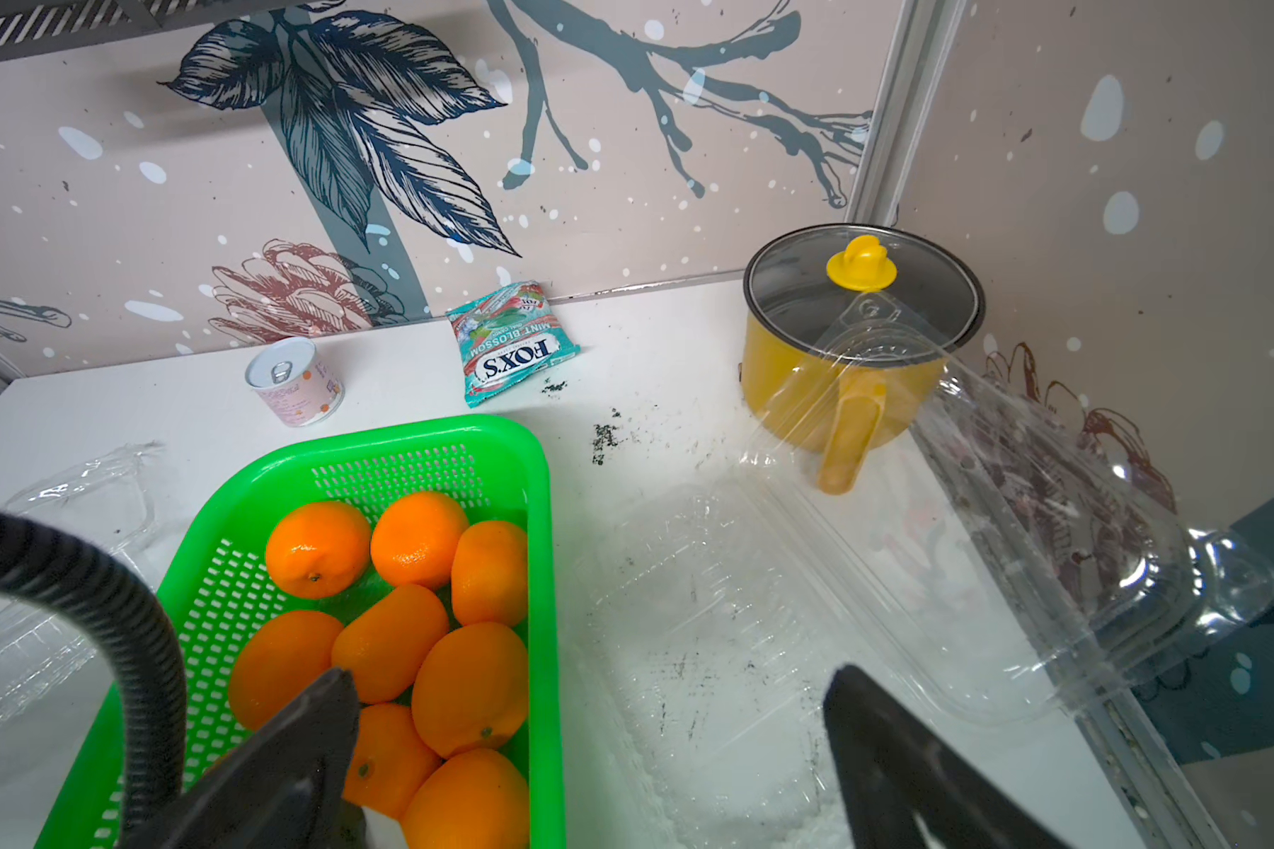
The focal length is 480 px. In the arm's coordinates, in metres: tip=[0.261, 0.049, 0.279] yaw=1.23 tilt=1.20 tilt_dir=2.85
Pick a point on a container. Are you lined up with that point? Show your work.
Container: pixel (828, 263)
Going straight down, the gripper lands at: (652, 818)
Error right in the image ≈ 0.173 m
Error up in the image ≈ 0.321 m
Image right, in the arm's axes = (cos(yaw), sin(yaw)) = (cos(1.23), sin(1.23)) = (0.334, 0.942)
Image up, in the arm's axes = (-sin(yaw), cos(yaw)) = (-0.942, 0.334)
Move = error right × image right + error up × image up = 0.173 × (0.334, 0.942) + 0.321 × (-0.942, 0.334) = (-0.245, 0.270) m
Goal = tip + move = (0.261, 0.049) + (-0.245, 0.270) = (0.016, 0.319) m
Length of the move = √((-0.245)² + 0.270²) = 0.365 m
Lined up (within 0.02 m)? 0.365 ≥ 0.02, so no
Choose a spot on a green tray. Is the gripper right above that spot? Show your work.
Green tray: pixel (474, 458)
Going straight down, the gripper lands at: (652, 818)
Error right in the image ≈ -0.126 m
Error up in the image ≈ 0.214 m
Image right, in the arm's axes = (cos(yaw), sin(yaw)) = (cos(1.23), sin(1.23)) = (0.334, 0.942)
Image up, in the arm's axes = (-sin(yaw), cos(yaw)) = (-0.942, 0.334)
Move = error right × image right + error up × image up = -0.126 × (0.334, 0.942) + 0.214 × (-0.942, 0.334) = (-0.244, -0.047) m
Goal = tip + move = (0.261, 0.049) + (-0.244, -0.047) = (0.017, 0.002) m
Length of the move = √((-0.244)² + (-0.047)²) = 0.248 m
Lined up (within 0.02 m)? 0.248 ≥ 0.02, so no
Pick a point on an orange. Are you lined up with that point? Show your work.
Orange: pixel (469, 697)
Going straight down, the gripper lands at: (652, 818)
Error right in the image ≈ -0.100 m
Error up in the image ≈ 0.047 m
Image right, in the arm's axes = (cos(yaw), sin(yaw)) = (cos(1.23), sin(1.23)) = (0.334, 0.942)
Image up, in the arm's axes = (-sin(yaw), cos(yaw)) = (-0.942, 0.334)
Move = error right × image right + error up × image up = -0.100 × (0.334, 0.942) + 0.047 × (-0.942, 0.334) = (-0.078, -0.079) m
Goal = tip + move = (0.261, 0.049) + (-0.078, -0.079) = (0.183, -0.030) m
Length of the move = √((-0.078)² + (-0.079)²) = 0.111 m
Lined up (within 0.02 m)? 0.111 ≥ 0.02, so no
